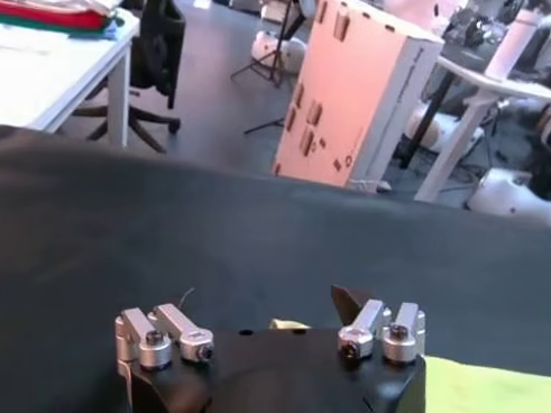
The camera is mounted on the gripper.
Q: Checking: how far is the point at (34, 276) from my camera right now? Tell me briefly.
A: It's about 224 millimetres away.
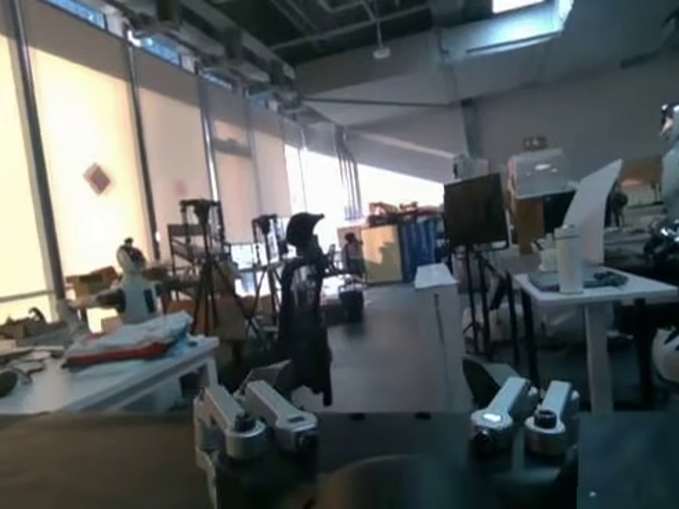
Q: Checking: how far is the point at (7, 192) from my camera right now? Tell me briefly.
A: It's about 3862 millimetres away.
